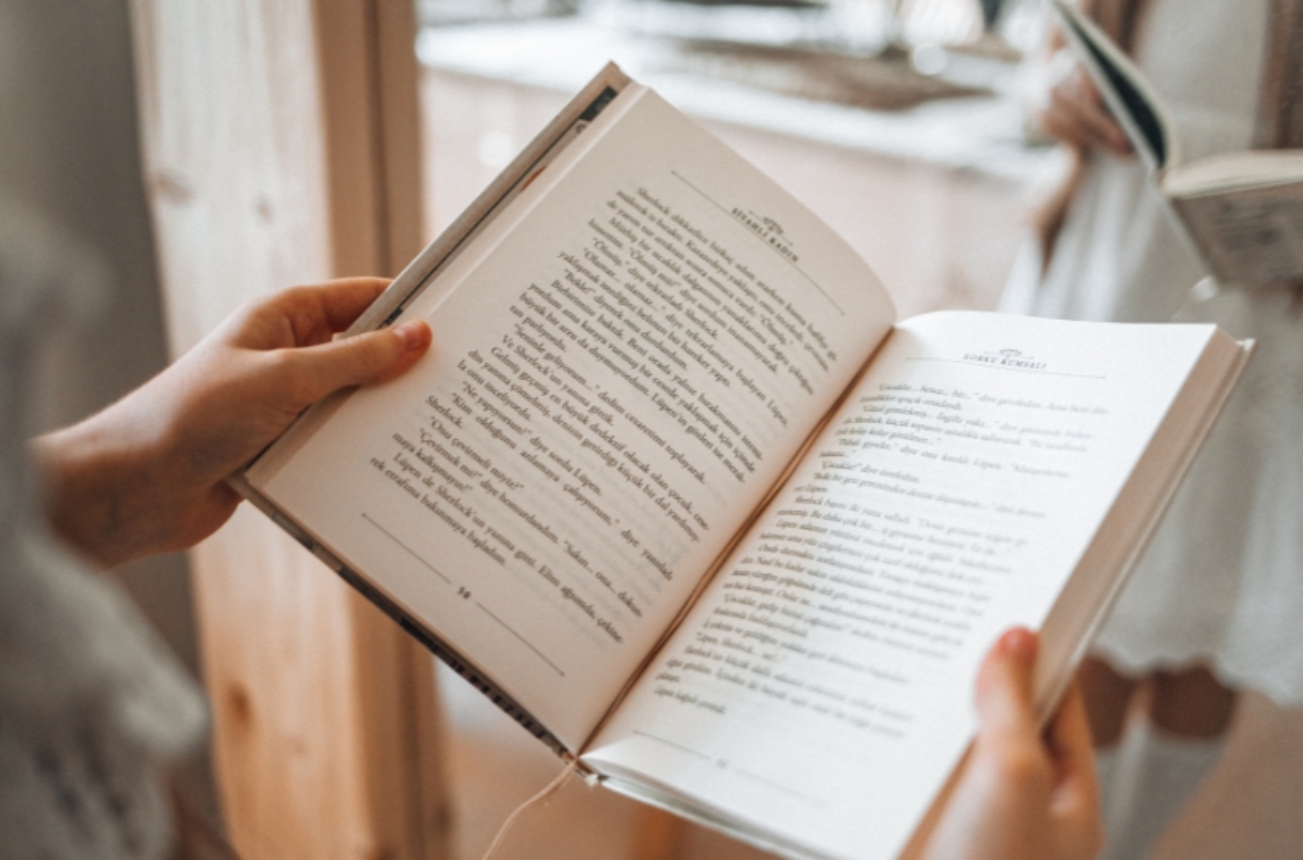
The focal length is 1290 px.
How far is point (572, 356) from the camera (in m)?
0.388
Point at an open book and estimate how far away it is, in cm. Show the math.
Location: (730, 480)
Opposite edges: (317, 409), (1127, 560)
Apparent span = sqrt((1127 - 317)**2 + (560 - 409)**2) = 824 px
Real span ~ 24.0 cm
Distance = focal length * real span / apparent span = 1290 * 24.0 / 824 = 37.6 cm
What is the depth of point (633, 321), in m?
0.396
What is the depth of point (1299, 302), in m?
0.590
